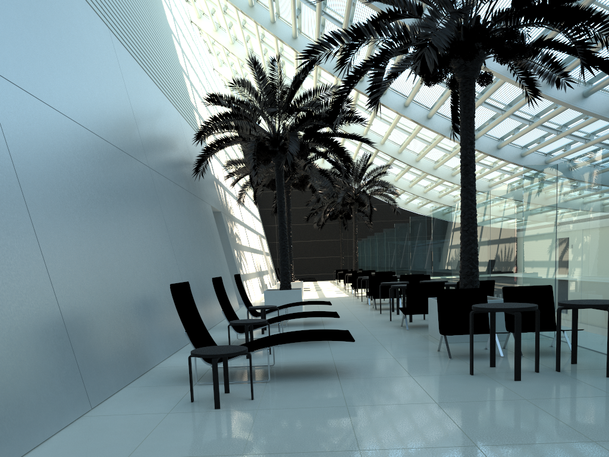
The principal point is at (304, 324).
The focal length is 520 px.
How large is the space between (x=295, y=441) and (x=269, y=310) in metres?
7.69

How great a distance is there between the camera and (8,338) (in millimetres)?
3986

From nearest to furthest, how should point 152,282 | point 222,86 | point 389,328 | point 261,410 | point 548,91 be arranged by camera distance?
point 261,410 → point 152,282 → point 389,328 → point 548,91 → point 222,86

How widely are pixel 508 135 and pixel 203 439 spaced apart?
1873 cm

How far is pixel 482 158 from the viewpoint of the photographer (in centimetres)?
2127

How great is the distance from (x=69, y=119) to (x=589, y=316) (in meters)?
7.20

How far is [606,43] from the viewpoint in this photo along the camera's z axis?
25.8 feet

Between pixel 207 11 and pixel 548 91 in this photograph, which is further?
pixel 207 11

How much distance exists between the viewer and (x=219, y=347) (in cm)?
525

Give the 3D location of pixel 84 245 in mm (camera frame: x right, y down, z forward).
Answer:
(-2473, -893, 5821)

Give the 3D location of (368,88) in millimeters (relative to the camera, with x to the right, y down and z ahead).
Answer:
(865, -3193, 7017)

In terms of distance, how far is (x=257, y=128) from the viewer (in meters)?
37.5

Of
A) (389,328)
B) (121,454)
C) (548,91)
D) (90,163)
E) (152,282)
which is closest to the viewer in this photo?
(121,454)

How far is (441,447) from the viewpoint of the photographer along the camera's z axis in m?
3.64

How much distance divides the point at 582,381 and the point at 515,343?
30.2 inches

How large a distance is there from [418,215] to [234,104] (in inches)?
1081

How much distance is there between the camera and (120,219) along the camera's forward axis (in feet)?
23.8

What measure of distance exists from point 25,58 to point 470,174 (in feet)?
20.6

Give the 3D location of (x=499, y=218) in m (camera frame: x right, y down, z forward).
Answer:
(3.81, -2.09, 10.15)

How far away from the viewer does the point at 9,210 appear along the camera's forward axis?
14.7 ft

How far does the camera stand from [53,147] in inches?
224

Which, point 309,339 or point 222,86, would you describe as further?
point 222,86
